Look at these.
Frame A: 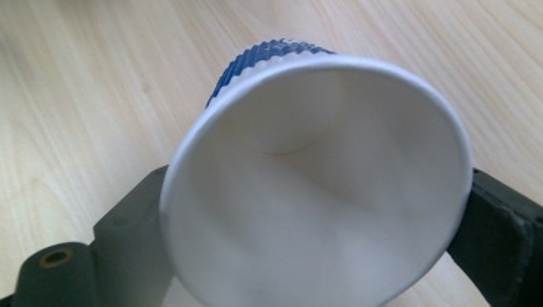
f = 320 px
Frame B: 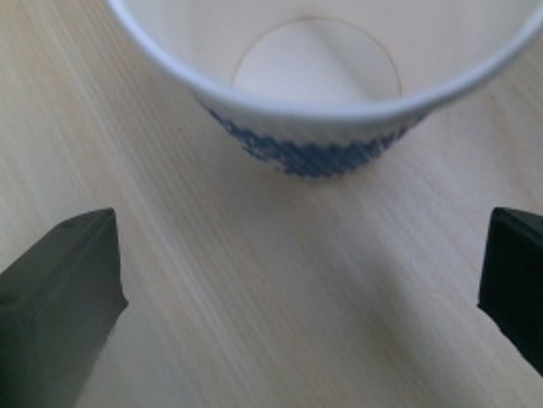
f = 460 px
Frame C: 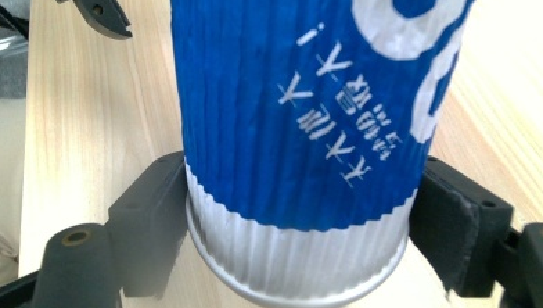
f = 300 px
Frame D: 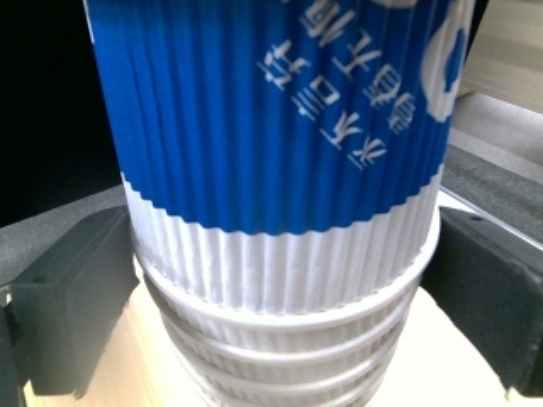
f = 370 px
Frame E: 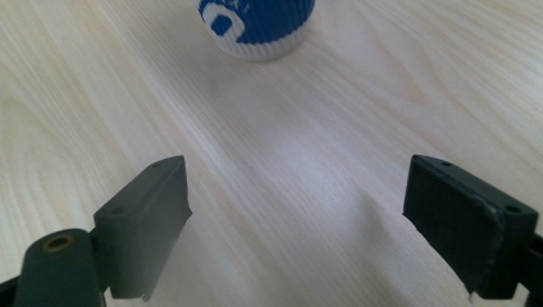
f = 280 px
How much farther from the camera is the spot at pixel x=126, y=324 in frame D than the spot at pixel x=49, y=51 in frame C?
12.9 cm
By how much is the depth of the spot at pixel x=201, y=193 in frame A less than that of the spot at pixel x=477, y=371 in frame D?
23.0 cm
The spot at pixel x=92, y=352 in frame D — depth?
7.1 cm
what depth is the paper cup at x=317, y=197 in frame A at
12.5 cm
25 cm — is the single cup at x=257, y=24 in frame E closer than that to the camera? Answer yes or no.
yes
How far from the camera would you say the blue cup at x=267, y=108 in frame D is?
4.3 cm
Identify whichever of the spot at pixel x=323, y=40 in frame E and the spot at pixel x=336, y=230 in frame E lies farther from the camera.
the spot at pixel x=323, y=40 in frame E
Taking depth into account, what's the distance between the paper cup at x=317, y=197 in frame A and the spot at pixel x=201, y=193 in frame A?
4.9 cm
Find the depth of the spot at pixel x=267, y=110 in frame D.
4.3 cm
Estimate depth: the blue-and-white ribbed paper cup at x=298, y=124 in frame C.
5.2 cm
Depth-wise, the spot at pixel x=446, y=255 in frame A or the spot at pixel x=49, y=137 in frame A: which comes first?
the spot at pixel x=446, y=255 in frame A
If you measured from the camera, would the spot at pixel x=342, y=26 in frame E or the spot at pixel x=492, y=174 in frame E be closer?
the spot at pixel x=492, y=174 in frame E
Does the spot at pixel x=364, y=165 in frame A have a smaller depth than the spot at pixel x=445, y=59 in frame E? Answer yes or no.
yes
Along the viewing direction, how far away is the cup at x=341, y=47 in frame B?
15.9 cm
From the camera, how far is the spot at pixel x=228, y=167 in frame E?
13.0 cm
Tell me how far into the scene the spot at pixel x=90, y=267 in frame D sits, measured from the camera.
6.8 cm
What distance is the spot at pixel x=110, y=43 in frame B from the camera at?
16.6 cm
